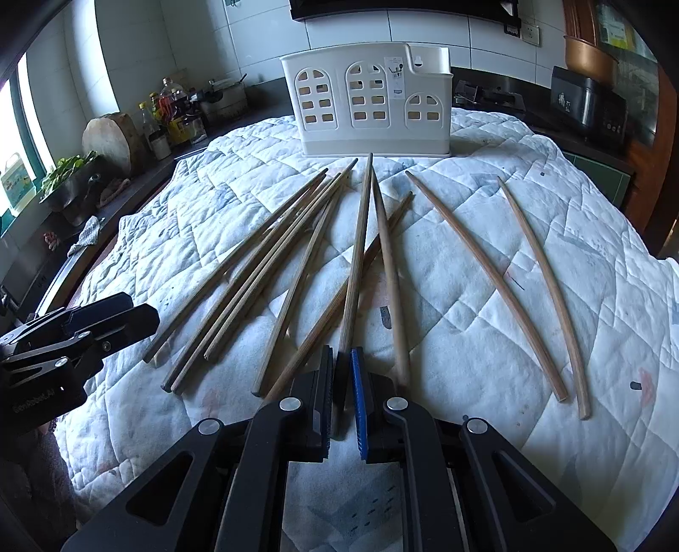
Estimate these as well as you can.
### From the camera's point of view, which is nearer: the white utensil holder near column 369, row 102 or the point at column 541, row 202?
In the depth comparison of the white utensil holder near column 369, row 102 and the point at column 541, row 202, the closer one is the point at column 541, row 202.

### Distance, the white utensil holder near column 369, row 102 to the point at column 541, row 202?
The distance separating the white utensil holder near column 369, row 102 and the point at column 541, row 202 is roughly 213 millimeters.

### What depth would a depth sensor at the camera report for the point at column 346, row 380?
The range from the camera to the point at column 346, row 380 is 118 millimeters.

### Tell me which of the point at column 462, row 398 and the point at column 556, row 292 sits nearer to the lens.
In the comparison between the point at column 462, row 398 and the point at column 556, row 292, the closer to the camera is the point at column 462, row 398.

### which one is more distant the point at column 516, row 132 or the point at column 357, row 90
Comparing the point at column 357, row 90 and the point at column 516, row 132, the more distant object is the point at column 516, row 132.

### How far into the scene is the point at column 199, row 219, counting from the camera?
The estimated depth of the point at column 199, row 219 from the camera is 254 millimeters.

